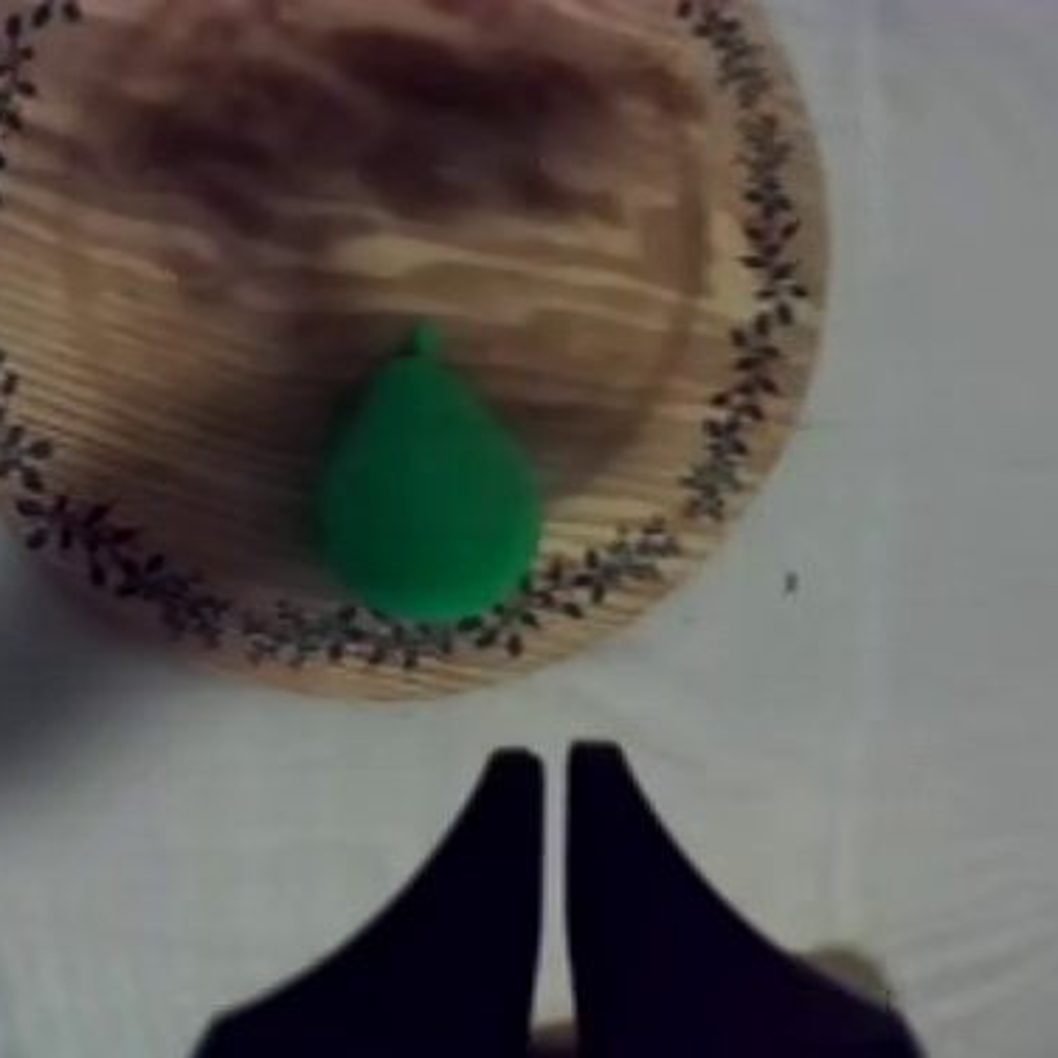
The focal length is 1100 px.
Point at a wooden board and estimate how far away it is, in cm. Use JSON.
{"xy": [246, 178], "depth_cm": 31.0}
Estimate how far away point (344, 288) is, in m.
0.33
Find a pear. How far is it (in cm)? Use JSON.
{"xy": [429, 524], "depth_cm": 28.9}
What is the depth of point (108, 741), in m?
0.32
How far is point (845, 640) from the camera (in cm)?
40.4
